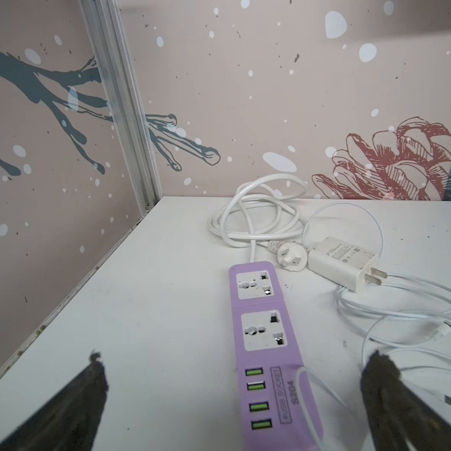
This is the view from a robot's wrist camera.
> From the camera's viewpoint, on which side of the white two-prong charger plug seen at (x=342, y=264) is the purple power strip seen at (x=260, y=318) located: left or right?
left
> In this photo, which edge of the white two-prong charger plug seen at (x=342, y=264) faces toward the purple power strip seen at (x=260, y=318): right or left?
left
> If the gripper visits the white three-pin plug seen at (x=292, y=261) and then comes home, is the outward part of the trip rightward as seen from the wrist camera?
yes
